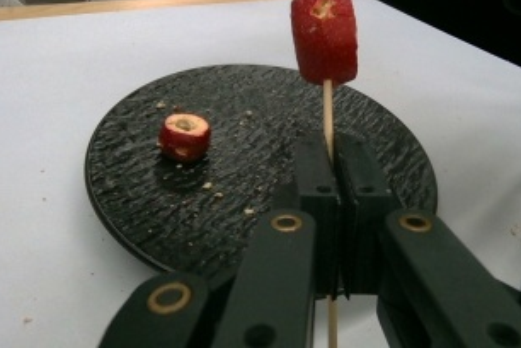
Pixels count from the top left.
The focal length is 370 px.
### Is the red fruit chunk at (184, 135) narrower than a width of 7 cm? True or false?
True.

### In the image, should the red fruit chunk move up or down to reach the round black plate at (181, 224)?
down

